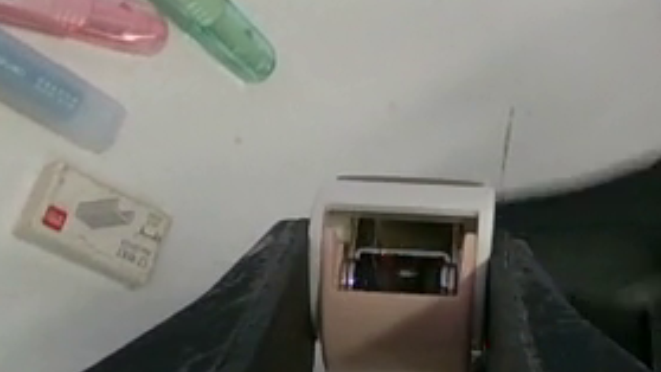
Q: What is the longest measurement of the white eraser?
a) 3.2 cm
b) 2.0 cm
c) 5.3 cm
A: c)
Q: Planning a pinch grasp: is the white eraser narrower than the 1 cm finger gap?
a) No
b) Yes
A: a)
